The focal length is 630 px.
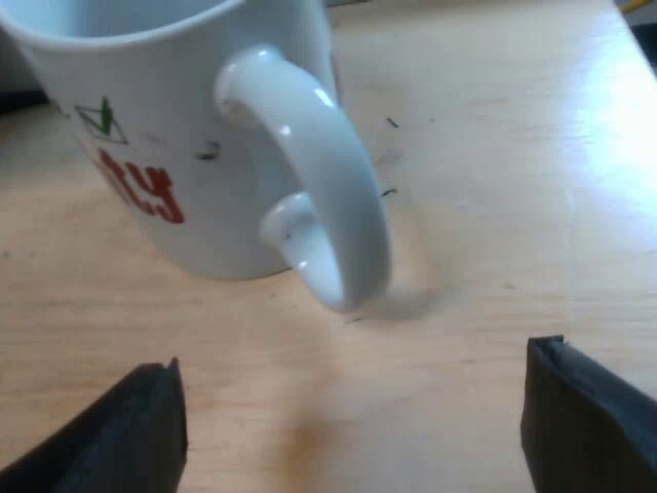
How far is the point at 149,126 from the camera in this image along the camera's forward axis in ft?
0.495

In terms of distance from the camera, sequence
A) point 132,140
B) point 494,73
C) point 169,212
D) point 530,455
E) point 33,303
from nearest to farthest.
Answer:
point 530,455, point 132,140, point 169,212, point 33,303, point 494,73

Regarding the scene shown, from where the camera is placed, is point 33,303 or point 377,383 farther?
point 33,303

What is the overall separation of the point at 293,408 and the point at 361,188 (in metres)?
0.078

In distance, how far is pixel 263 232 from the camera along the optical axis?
18.8 cm

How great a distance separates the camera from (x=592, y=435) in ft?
0.282

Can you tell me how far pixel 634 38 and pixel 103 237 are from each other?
0.223 meters

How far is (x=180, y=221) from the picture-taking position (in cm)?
18.3

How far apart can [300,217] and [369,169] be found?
2.10 inches

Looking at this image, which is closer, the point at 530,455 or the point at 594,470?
the point at 594,470

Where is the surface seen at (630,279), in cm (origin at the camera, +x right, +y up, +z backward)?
(8.9, -0.7, -19.2)

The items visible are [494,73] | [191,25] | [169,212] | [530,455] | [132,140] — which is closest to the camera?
[530,455]

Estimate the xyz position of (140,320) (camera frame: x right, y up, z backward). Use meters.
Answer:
(-0.065, -0.021, -0.206)

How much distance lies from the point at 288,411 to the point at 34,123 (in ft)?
0.595

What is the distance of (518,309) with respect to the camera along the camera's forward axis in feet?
0.626

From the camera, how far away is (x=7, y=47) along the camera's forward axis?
0.266m

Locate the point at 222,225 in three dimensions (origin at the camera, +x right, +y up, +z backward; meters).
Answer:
(-0.034, 0.009, -0.184)

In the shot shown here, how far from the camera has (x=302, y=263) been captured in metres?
0.185

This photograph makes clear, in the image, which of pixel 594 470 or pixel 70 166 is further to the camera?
pixel 70 166

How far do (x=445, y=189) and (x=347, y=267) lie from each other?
3.42 inches

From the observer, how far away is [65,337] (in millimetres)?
206

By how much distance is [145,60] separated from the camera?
0.446 feet

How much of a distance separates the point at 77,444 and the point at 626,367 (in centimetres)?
14.9
